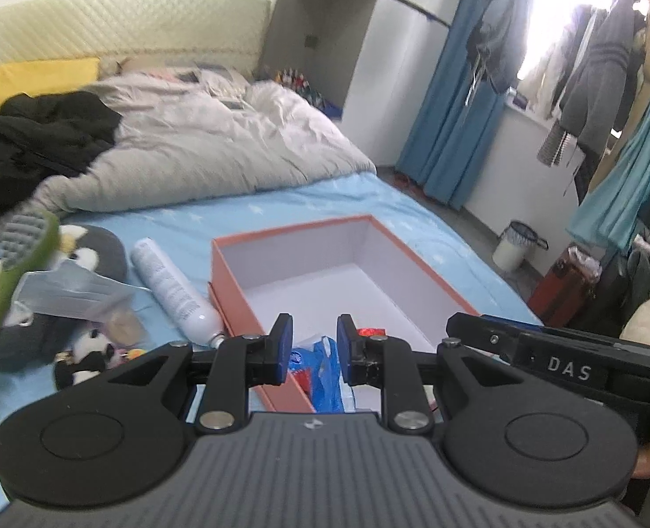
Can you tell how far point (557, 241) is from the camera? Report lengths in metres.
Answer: 1.81 meters
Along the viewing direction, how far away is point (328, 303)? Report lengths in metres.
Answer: 0.58 meters
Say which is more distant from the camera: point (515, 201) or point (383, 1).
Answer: Point (515, 201)
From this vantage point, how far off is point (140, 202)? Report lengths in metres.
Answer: 0.59 meters
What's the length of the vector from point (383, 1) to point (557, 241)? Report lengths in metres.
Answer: 1.86 meters
